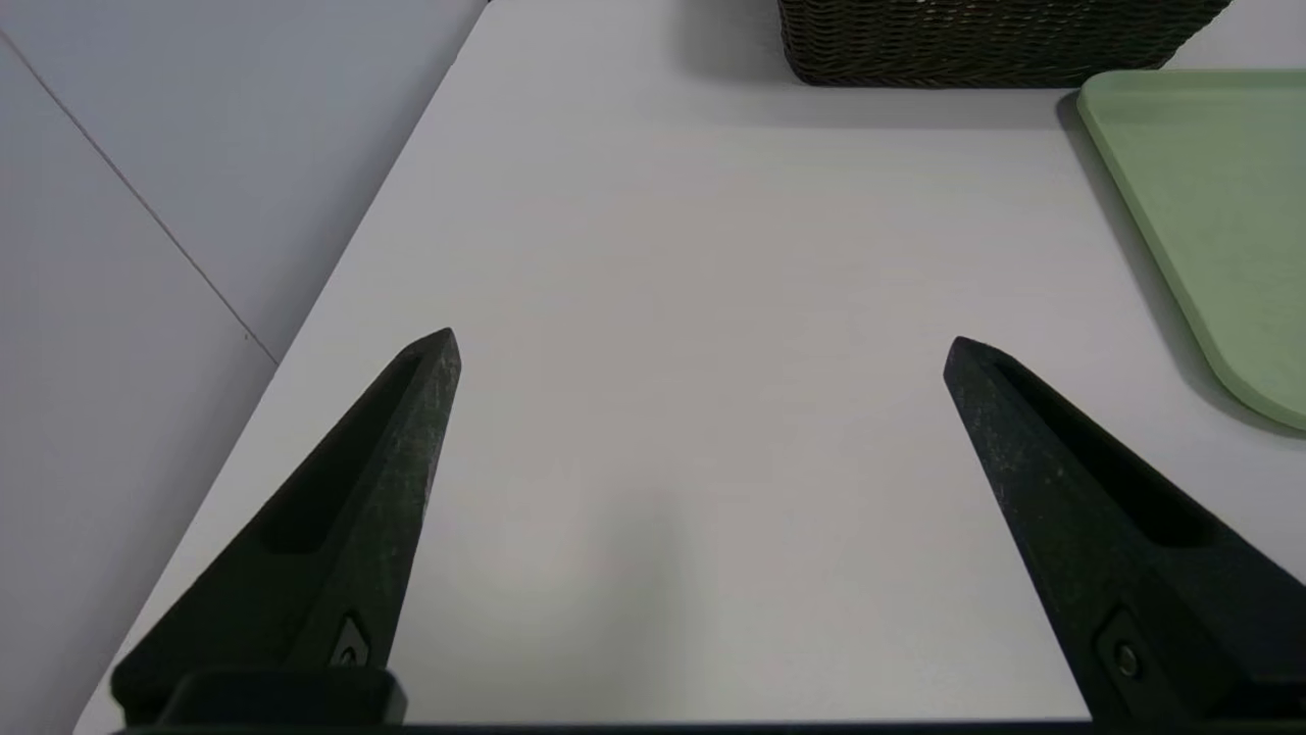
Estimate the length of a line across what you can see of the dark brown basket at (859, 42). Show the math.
True size ≈ 23.2 cm
Edge pixels: (785, 43), (1182, 43)
Apparent size = 1182 - 785 = 397 px
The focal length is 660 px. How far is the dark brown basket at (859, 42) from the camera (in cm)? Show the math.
Distance from the camera = focal length * true size / apparent size = 660 * 23.2 / 397 = 38.6 cm
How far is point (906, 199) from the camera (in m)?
0.36
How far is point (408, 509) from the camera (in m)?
0.10
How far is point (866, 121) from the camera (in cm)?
41.1
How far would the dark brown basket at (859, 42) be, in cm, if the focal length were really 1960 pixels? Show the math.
Distance from the camera = focal length * true size / apparent size = 1960 * 23.2 / 397 = 114.5 cm
